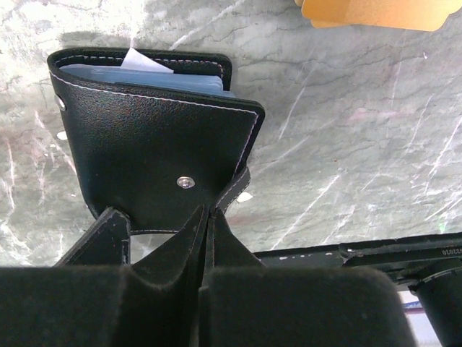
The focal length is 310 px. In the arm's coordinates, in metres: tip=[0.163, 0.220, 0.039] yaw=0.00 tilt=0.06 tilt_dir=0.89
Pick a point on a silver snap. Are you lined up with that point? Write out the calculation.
Silver snap: pixel (186, 182)
Where the gripper would land: (208, 186)
Gap right in the picture ≈ -0.011 m
Gap up in the picture ≈ 0.003 m
Picture right, in the arm's axes = (cos(yaw), sin(yaw)) = (cos(0.00), sin(0.00)) = (1.000, 0.000)
Picture up, in the arm's axes = (-sin(yaw), cos(yaw)) = (0.000, 1.000)
Move = gap right * picture right + gap up * picture up = -0.011 * (1.000, 0.000) + 0.003 * (0.000, 1.000) = (-0.011, 0.003) m
Target = tip + move = (0.163, 0.220) + (-0.011, 0.003) = (0.152, 0.223) m
Distance to move = sqrt((-0.011)^2 + 0.003^2) = 0.011 m
Lined up (within 0.02 m)? 0.011 < 0.02, so yes
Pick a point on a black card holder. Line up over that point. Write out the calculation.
Black card holder: pixel (154, 135)
Where the gripper would land: (208, 186)
Gap right in the picture ≈ -0.022 m
Gap up in the picture ≈ 0.035 m
Picture right, in the arm's axes = (cos(yaw), sin(yaw)) = (cos(0.00), sin(0.00)) = (1.000, 0.000)
Picture up, in the arm's axes = (-sin(yaw), cos(yaw)) = (0.000, 1.000)
Move = gap right * picture right + gap up * picture up = -0.022 * (1.000, 0.000) + 0.035 * (0.000, 1.000) = (-0.022, 0.035) m
Target = tip + move = (0.163, 0.220) + (-0.022, 0.035) = (0.141, 0.255) m
Distance to move = sqrt((-0.022)^2 + 0.035^2) = 0.041 m
Lined up before the move (within 0.02 m)? 0.041 >= 0.02, so no
